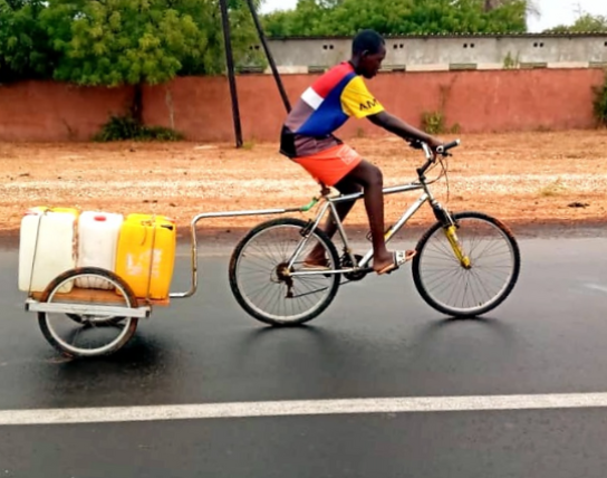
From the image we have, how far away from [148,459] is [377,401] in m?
1.25

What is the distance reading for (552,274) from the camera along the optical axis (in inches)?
259

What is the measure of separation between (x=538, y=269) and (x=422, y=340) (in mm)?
2200

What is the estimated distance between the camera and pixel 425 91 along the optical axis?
85.5 feet

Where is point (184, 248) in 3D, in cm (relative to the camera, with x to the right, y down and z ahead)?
(-121, 10, 780)

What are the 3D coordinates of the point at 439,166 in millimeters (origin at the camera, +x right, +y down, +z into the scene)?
(3024, -1605, 16997)

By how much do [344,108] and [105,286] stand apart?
6.20 ft

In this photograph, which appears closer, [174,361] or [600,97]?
[174,361]

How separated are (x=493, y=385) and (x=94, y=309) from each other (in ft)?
7.97

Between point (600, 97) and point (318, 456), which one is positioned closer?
point (318, 456)

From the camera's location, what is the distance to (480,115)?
26.4m

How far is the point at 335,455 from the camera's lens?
351cm

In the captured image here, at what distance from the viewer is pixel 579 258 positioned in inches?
280

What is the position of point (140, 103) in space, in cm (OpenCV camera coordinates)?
(-544, -451, 2544)

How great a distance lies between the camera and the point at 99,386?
4284 millimetres

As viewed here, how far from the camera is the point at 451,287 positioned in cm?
557

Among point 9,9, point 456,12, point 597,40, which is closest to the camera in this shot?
point 9,9

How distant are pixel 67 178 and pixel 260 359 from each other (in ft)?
37.9

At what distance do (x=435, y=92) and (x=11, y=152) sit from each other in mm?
13785

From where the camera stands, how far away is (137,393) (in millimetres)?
4188

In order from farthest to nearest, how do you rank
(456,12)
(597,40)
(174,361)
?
(456,12) → (597,40) → (174,361)

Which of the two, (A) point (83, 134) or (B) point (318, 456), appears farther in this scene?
(A) point (83, 134)

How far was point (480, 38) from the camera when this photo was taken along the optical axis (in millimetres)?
35814
